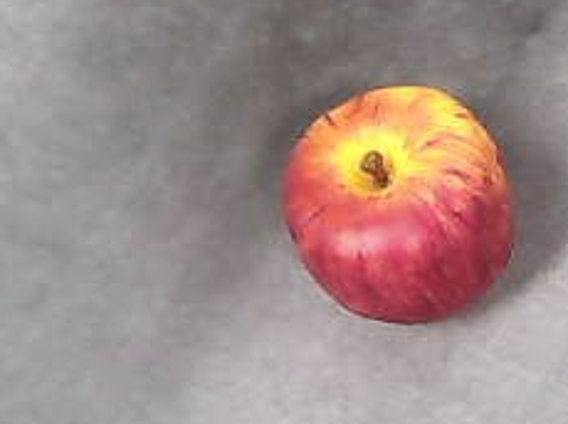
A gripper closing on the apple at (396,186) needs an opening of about 6.6 centimetres.
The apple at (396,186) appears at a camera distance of 32.6 centimetres.
